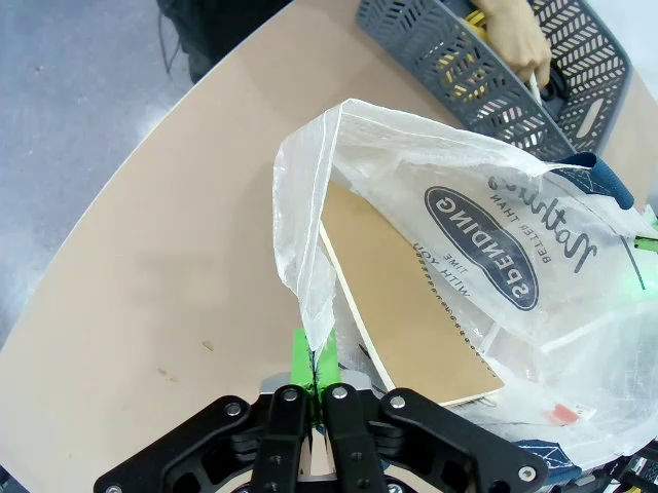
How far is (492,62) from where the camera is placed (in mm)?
298

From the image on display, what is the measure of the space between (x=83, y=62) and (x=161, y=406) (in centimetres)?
141.2

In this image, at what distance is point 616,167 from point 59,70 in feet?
5.783

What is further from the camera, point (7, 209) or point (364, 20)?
point (7, 209)

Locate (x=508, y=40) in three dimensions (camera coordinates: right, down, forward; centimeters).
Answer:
(19.2, -22.6, 32.2)

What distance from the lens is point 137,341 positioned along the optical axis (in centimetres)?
34.6

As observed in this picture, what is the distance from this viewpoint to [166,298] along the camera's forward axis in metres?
0.350

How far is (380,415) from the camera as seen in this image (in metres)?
0.099

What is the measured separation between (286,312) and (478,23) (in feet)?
1.302

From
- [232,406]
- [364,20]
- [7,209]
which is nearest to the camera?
[232,406]

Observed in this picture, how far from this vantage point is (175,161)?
1.135ft

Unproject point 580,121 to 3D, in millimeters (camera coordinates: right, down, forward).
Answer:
(310, -160, 367)

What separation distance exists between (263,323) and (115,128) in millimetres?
1152

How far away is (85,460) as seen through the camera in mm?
335

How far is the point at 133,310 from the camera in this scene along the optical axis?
1.130 ft

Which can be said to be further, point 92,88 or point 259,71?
point 92,88

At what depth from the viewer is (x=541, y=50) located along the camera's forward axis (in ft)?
1.062

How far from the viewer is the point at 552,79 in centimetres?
41.9

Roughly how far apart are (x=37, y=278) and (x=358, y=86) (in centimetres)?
137.0

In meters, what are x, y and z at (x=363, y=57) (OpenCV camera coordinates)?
(0.039, -0.217, 0.377)

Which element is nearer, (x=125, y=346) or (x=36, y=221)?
(x=125, y=346)

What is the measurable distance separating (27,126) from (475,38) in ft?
5.154

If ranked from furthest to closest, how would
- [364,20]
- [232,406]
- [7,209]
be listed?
[7,209] > [364,20] > [232,406]
